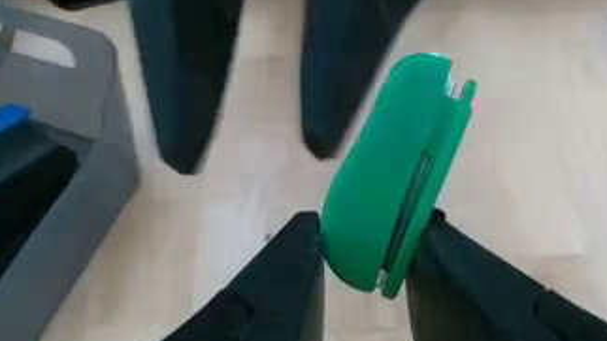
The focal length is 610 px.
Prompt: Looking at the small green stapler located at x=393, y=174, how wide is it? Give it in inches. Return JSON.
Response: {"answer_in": 0.6}

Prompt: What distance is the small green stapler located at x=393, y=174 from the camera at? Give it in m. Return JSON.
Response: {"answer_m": 0.094}

